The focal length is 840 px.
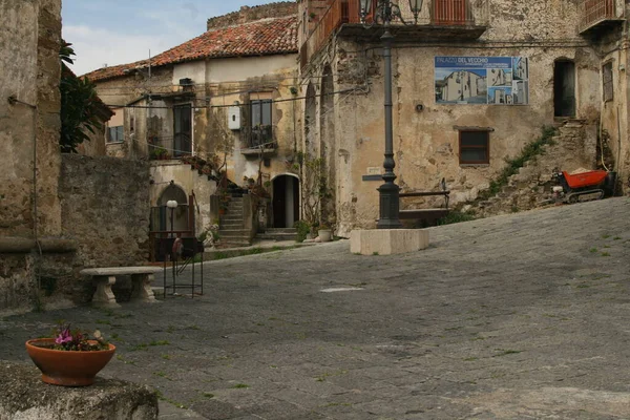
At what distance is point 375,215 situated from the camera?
24859mm

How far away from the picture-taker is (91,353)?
12.8ft

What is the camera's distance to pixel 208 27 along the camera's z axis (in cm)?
3950

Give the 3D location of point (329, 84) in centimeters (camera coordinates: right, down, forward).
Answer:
(46, -410, 2745)

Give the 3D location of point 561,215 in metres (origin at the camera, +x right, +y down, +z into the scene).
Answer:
(5.76, 0.14, 19.67)

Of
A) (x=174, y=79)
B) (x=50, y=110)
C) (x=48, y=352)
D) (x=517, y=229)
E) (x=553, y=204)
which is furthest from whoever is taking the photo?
(x=174, y=79)

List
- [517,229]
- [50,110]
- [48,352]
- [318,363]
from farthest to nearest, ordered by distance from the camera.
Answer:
[517,229] → [50,110] → [318,363] → [48,352]

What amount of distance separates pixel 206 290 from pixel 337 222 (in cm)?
1352

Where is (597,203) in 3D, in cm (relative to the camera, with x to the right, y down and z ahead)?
(716, -17, 2128)

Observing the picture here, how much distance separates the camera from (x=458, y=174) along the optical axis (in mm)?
25172

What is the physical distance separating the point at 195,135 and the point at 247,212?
18.6 feet

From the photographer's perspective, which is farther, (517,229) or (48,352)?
(517,229)

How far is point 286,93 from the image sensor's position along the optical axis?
3216cm

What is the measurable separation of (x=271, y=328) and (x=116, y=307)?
2.41 m

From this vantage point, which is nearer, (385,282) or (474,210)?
(385,282)

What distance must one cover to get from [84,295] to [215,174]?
21.7 meters

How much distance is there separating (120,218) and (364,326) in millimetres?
5072

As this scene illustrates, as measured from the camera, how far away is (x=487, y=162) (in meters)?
25.3

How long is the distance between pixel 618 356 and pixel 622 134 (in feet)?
62.0

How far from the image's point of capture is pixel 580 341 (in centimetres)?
751

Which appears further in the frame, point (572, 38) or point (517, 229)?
point (572, 38)

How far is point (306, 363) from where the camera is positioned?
698 cm

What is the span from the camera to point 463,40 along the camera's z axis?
82.4ft
